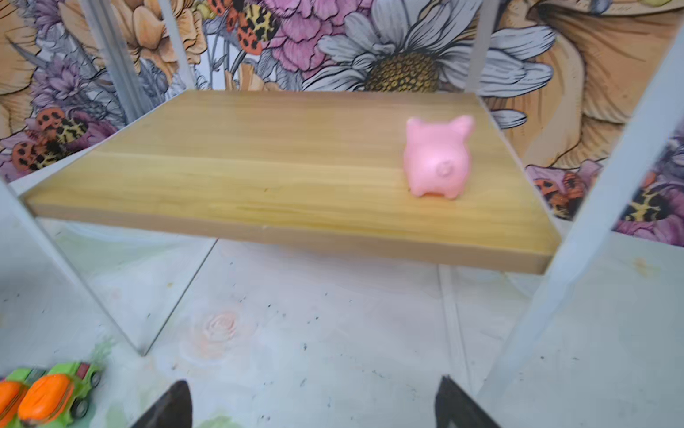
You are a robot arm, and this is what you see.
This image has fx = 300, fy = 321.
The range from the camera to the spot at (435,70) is 16.2 in.
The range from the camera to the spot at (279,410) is 9.0 in.
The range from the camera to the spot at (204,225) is 5.8 in.
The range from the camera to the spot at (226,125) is 9.3 in.
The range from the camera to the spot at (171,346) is 10.3 in.
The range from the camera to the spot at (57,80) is 21.8 in.
